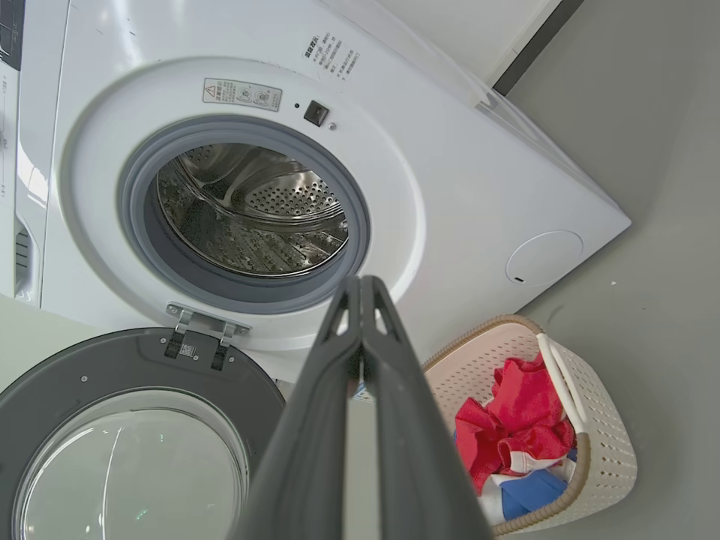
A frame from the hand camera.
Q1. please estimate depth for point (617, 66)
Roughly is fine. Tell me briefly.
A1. Close to 676 mm.

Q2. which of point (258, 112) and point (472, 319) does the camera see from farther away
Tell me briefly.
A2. Point (472, 319), by depth.

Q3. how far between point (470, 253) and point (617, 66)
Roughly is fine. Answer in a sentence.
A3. The distance is about 501 mm.

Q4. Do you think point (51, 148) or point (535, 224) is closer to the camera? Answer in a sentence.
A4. The nearer one is point (51, 148).

